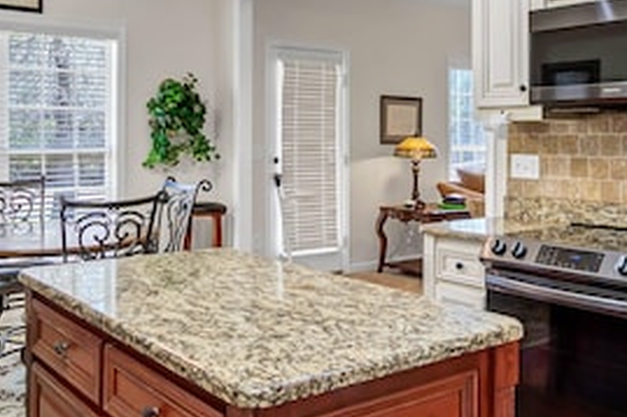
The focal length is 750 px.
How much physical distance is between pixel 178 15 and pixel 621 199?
3746 millimetres

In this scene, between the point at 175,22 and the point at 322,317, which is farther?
the point at 175,22

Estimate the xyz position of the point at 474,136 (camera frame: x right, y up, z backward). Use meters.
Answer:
(1.74, 0.79, -8.13)

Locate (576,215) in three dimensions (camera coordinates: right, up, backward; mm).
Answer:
(1165, -25, -3346)

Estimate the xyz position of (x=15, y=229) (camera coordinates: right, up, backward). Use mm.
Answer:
(-1682, -111, -4275)

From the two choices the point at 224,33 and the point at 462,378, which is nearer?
the point at 462,378

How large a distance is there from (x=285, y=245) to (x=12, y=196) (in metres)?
2.49

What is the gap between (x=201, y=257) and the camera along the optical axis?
233 cm

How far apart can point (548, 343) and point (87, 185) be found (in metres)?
3.76

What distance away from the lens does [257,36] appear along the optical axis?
21.0ft

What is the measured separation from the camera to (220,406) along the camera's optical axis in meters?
1.27

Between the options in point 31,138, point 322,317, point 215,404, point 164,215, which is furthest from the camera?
point 31,138

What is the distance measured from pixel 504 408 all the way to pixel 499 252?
53.3 inches

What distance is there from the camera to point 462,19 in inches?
307

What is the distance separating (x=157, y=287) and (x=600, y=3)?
193 cm

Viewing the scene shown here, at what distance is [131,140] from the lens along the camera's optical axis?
5562mm

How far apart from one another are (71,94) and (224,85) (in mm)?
1156

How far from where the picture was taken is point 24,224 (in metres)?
4.52

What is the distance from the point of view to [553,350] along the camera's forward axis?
8.87 ft

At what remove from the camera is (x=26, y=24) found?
5.04m

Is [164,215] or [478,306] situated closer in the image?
[478,306]

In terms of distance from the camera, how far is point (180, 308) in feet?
5.46

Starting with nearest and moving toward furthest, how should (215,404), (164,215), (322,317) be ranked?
(215,404), (322,317), (164,215)
